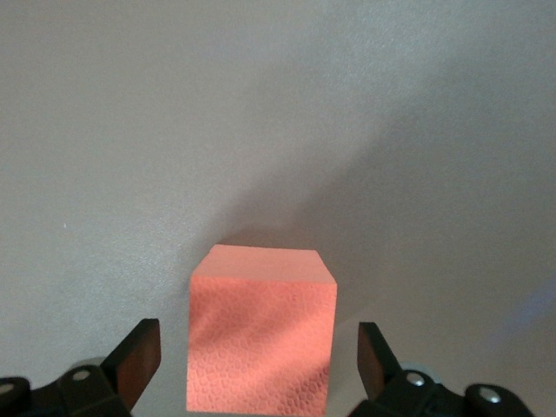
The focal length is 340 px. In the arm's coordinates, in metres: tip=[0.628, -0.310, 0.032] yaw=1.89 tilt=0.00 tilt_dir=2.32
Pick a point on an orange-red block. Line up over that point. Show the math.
Orange-red block: pixel (263, 301)
Where the gripper would land: (259, 339)
Gap right in the picture ~ 0.003 m
Gap up in the picture ~ 0.028 m
Picture right, in the arm's axes = (cos(yaw), sin(yaw)) = (cos(1.89), sin(1.89)) = (-0.314, 0.949)
Picture up, in the arm's axes = (-sin(yaw), cos(yaw)) = (-0.949, -0.314)
Move = gap right * picture right + gap up * picture up = 0.003 * (-0.314, 0.949) + 0.028 * (-0.949, -0.314) = (-0.028, -0.006) m
Target = tip + move = (0.628, -0.310) + (-0.028, -0.006) = (0.600, -0.316) m
Length of the move = sqrt((-0.028)**2 + (-0.006)**2) = 0.029 m
Lined up before moving (within 0.02 m)? 0.029 >= 0.02, so no
